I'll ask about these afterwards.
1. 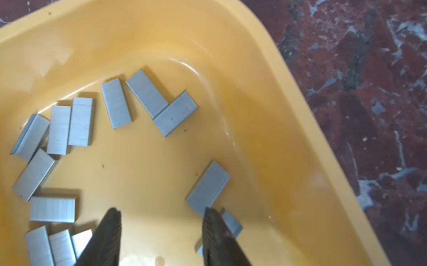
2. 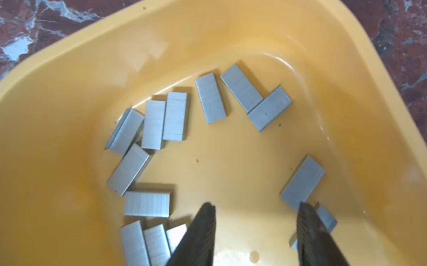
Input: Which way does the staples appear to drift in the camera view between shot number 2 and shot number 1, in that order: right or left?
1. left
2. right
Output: 1.
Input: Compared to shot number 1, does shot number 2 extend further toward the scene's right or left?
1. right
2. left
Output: 2.
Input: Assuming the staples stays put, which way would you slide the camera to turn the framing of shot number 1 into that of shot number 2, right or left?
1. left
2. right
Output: 1.
